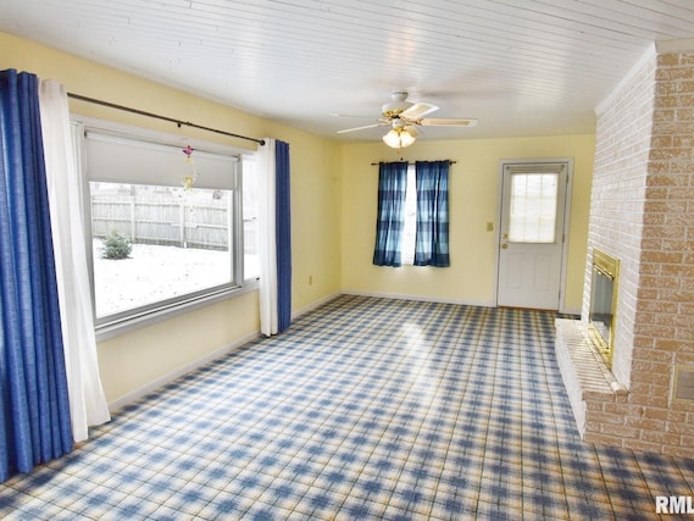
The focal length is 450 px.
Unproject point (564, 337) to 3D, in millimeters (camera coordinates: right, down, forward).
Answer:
(1867, 661, 3909)

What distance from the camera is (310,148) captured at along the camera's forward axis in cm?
582

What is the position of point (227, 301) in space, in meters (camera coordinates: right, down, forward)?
(-1.17, 0.40, 4.37)

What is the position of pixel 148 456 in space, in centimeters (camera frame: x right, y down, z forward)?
(-114, 113, 257)

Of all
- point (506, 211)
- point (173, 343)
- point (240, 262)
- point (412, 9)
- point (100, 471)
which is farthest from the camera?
point (506, 211)

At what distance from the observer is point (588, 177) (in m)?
5.76

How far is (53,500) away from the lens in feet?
7.13

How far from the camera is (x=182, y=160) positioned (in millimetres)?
3671

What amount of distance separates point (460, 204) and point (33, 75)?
5.17m

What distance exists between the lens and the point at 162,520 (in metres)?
2.05

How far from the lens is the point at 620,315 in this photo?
2941 mm

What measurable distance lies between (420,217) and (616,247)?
3486 millimetres

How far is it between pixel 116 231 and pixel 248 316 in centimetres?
181

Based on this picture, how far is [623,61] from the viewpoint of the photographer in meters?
2.76

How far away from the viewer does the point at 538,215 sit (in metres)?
6.01

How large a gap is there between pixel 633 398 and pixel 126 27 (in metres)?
3.49

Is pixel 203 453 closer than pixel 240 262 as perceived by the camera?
Yes

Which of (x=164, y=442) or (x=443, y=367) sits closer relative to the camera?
(x=164, y=442)

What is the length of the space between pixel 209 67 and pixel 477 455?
2.95 metres

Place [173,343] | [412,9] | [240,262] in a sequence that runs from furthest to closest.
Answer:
1. [240,262]
2. [173,343]
3. [412,9]

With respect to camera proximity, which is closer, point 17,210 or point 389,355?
point 17,210

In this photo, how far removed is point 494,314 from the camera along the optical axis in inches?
236

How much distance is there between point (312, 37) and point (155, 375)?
2.71 m
